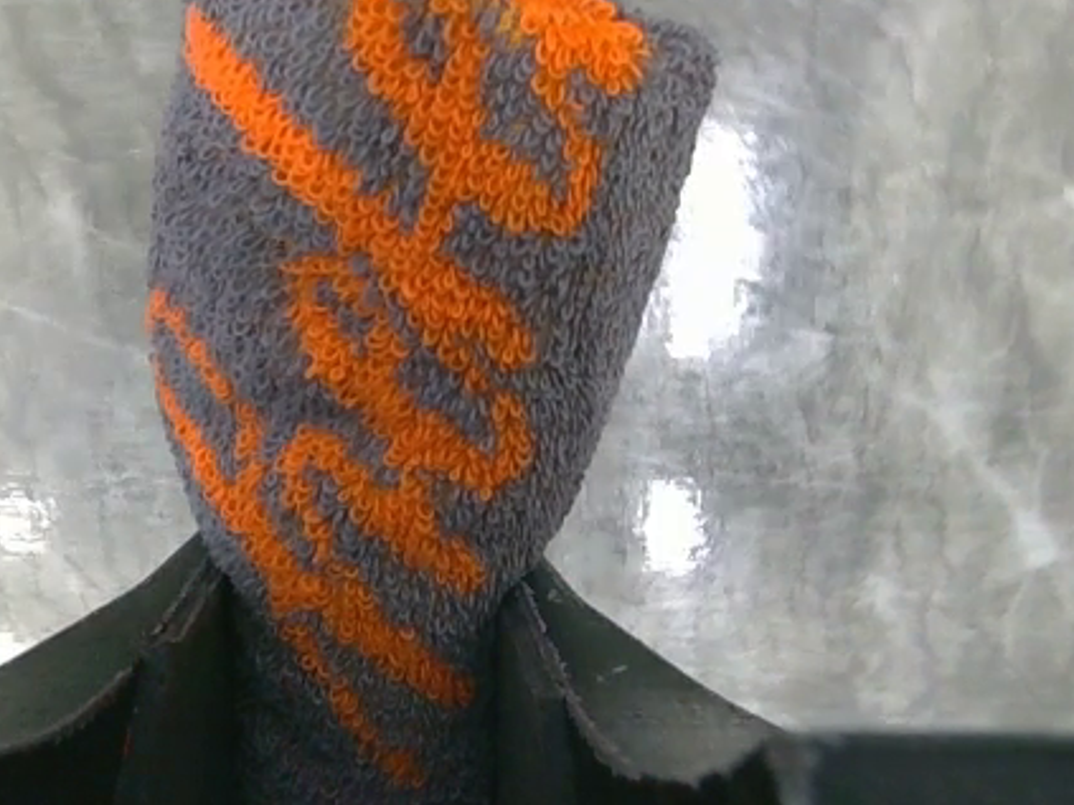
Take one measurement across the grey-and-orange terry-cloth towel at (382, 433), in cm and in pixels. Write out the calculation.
True span ≈ 4.8 cm
Endpoints: (155, 394), (585, 469)
Apparent span = √((585 - 155)² + (469 - 394)²) = 436 px
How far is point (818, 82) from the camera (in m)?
0.13
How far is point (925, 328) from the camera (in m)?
0.14
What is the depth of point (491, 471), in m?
0.10
